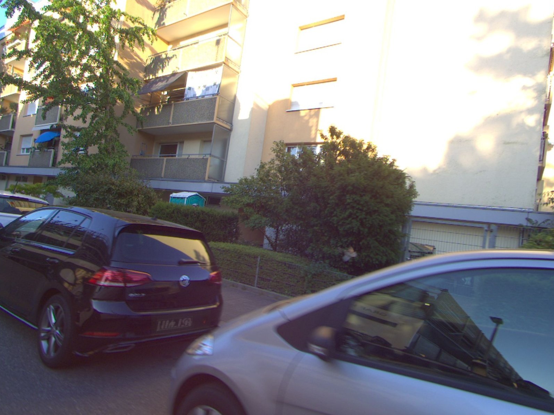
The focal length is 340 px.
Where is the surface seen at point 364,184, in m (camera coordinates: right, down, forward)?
(1.71, -0.43, 6.66)

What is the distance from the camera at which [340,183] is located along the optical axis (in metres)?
6.77

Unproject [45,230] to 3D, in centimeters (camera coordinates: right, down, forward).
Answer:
(-259, 25, 382)

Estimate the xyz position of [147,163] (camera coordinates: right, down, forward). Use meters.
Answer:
(-6.88, -2.25, 18.29)

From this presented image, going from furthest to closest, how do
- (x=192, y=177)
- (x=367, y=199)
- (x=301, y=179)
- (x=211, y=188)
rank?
(x=192, y=177) > (x=211, y=188) > (x=301, y=179) > (x=367, y=199)

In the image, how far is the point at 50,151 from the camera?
2094 cm

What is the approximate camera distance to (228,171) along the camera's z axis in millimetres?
16526

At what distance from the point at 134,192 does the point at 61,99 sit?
5.58m

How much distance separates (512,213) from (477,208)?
122 cm

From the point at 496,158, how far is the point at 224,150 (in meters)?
11.2

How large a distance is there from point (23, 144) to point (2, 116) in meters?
5.47

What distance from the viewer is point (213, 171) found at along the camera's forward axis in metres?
17.0

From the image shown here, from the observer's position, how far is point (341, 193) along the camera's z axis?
683cm

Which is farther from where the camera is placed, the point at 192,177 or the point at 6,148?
the point at 6,148

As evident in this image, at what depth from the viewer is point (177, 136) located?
19.2m

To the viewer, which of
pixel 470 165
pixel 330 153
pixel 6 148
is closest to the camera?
pixel 330 153

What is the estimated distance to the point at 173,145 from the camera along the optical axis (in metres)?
19.7

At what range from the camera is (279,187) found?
32.0 ft

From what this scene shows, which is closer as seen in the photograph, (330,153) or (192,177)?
(330,153)

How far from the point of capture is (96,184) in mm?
12207

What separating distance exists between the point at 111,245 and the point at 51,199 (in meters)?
21.9

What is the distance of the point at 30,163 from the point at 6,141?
9.10 meters

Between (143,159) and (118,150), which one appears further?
(143,159)
